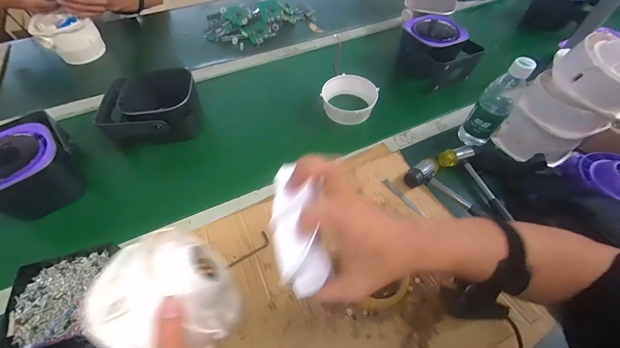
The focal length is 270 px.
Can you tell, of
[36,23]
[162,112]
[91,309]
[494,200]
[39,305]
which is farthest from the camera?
[36,23]

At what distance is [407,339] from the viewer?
14.65 inches

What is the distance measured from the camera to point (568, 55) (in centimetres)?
46.5

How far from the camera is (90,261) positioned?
381mm

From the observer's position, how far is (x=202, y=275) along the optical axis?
271 millimetres

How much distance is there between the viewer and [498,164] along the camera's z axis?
51.6cm

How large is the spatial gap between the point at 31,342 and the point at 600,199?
2.696 ft

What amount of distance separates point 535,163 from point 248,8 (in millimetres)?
885

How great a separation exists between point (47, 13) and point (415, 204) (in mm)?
1021

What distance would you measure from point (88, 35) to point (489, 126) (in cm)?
102.6

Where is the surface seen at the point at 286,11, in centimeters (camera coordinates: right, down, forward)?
(-7.6, -52.3, 86.1)

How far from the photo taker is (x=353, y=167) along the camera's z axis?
0.54 meters

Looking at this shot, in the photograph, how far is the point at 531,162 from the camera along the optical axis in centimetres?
50.2

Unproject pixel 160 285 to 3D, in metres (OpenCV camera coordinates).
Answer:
(-0.133, 0.099, 0.238)

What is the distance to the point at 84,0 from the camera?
680mm

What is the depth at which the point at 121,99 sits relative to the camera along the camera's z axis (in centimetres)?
53.9

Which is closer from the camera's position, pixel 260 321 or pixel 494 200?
pixel 260 321

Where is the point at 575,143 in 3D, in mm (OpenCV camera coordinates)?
(481, -55, 485)

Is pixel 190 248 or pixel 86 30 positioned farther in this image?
pixel 86 30

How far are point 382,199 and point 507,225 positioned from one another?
0.735 ft

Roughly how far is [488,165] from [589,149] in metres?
0.22

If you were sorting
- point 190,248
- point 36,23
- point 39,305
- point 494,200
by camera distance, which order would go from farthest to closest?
1. point 36,23
2. point 494,200
3. point 39,305
4. point 190,248

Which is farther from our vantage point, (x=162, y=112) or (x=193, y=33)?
(x=193, y=33)
